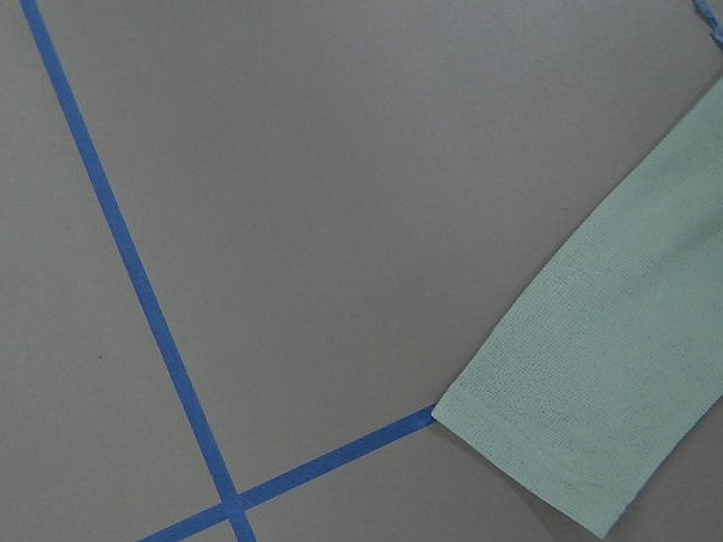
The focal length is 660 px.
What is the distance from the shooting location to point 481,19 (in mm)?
436

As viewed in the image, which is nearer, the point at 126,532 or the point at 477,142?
the point at 126,532

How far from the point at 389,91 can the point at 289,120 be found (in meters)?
0.067

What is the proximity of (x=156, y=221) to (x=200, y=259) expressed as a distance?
37 mm

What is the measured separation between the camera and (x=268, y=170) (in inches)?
16.36

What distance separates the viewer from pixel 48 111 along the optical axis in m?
0.421

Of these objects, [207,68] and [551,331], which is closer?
[551,331]

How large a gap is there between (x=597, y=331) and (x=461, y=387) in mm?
89

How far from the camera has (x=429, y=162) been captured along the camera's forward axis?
1.370 feet

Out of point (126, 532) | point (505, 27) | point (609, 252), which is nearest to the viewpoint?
point (126, 532)

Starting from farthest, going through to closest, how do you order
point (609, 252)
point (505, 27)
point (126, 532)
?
point (505, 27) → point (609, 252) → point (126, 532)

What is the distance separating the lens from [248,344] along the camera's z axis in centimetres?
39.5

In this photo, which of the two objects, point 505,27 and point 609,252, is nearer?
point 609,252

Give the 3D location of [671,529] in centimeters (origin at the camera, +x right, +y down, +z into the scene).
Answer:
(17.9, 15.0, 37.9)

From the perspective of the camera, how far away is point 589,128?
0.423 metres

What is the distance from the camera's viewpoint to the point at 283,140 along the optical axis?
16.50 inches

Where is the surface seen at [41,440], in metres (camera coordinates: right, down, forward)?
(-0.190, 0.101, 0.383)

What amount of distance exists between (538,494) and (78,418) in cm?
27.4

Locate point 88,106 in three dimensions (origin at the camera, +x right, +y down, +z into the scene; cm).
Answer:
(-17.5, -10.5, 42.2)

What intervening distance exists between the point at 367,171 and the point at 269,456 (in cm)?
18.4

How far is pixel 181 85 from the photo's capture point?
0.425 meters

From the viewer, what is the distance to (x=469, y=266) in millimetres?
406

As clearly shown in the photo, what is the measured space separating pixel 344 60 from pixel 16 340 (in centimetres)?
26.9
